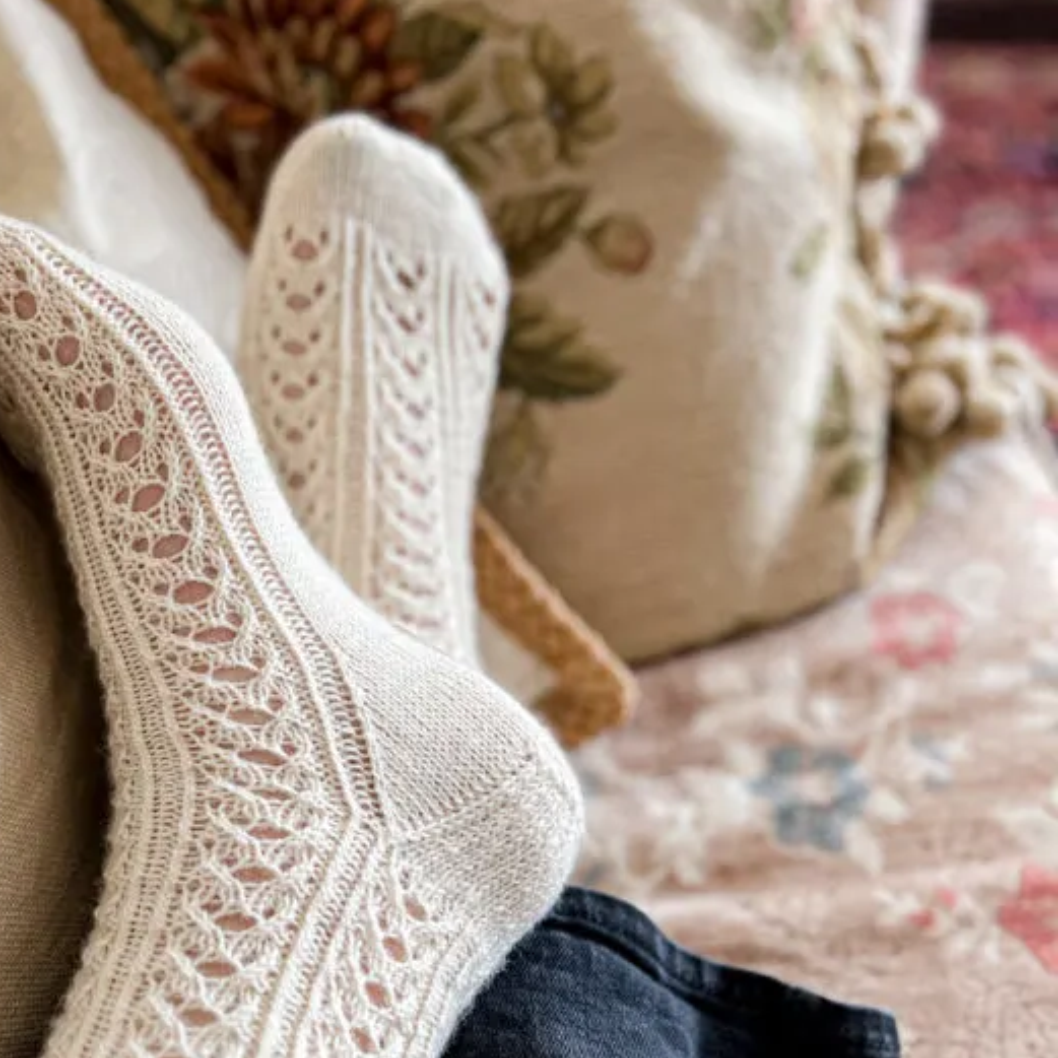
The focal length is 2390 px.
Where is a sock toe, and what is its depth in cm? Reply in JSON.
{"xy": [382, 191], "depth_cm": 77.2}
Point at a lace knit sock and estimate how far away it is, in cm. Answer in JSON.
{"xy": [248, 752], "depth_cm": 64.8}
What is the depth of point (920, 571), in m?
0.842
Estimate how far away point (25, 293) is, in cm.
66.3
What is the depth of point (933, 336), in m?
0.857
